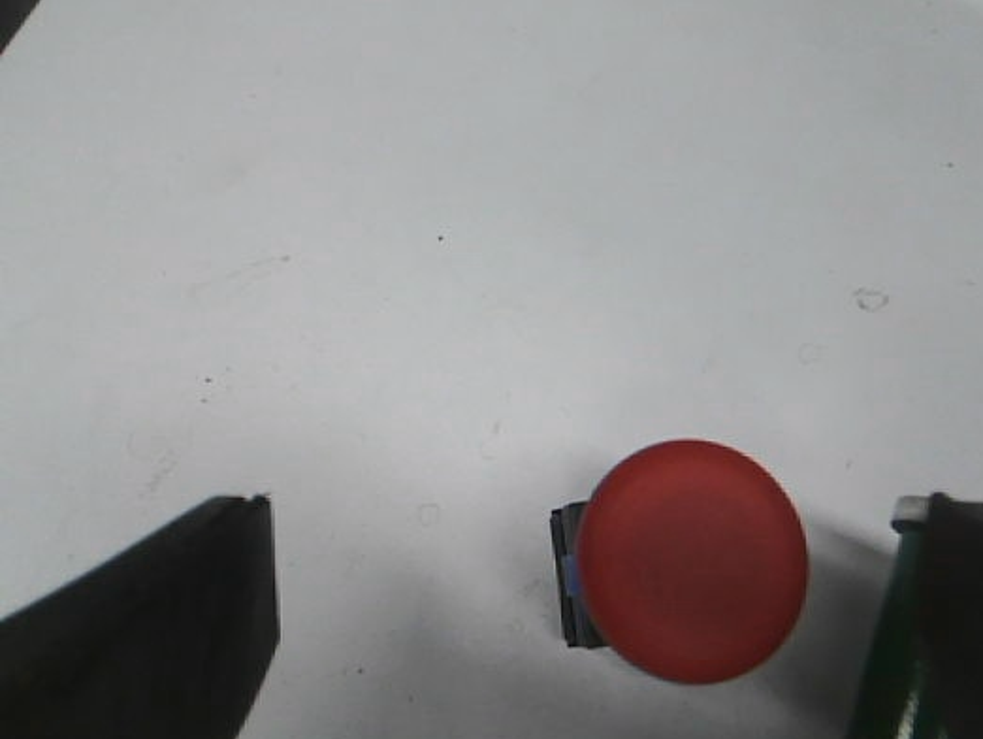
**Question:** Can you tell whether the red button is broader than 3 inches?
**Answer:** no

